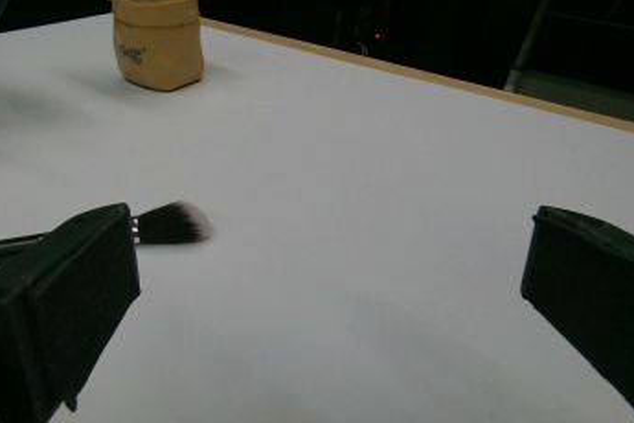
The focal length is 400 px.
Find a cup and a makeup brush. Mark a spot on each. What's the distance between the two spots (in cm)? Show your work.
Cup: at (157, 43), depth ≈ 34.6 cm
Makeup brush: at (173, 225), depth ≈ 20.6 cm
Offset across the image ≈ 16.0 cm
Depth offset = 34.6 - 20.6 = 14.0 cm
Total distance = √(offset across the image² + depth offset²) = √(16.0² + 14.0²) = 21.3 cm
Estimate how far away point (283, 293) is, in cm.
18.7
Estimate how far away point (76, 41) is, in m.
0.478
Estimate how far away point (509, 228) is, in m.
0.231
